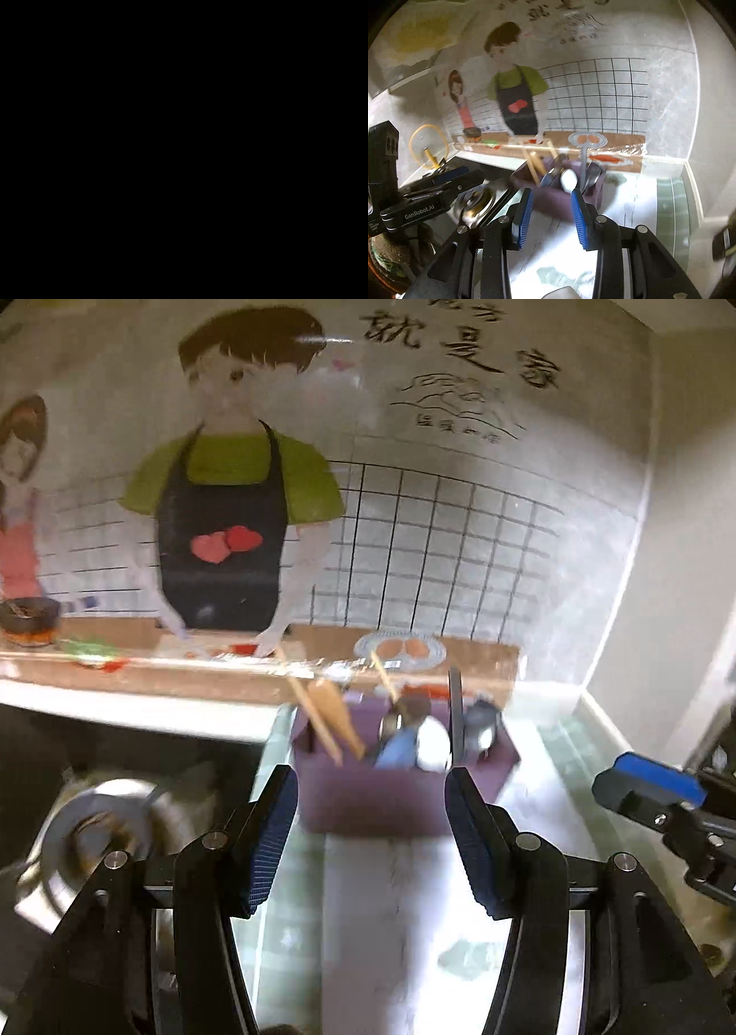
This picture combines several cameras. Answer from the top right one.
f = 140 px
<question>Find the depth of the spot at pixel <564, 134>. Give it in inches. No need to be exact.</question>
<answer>Looks like 17 inches.</answer>
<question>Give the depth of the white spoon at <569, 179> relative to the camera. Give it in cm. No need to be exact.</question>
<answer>That's 28 centimeters.</answer>
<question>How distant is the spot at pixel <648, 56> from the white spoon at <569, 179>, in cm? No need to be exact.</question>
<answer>The distance is about 33 centimeters.</answer>
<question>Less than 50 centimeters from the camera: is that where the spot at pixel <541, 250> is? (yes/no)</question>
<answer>yes</answer>
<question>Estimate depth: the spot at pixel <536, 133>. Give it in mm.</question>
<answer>471 millimeters from the camera.</answer>
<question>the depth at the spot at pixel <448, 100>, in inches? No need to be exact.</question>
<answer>Somewhere near 25 inches.</answer>
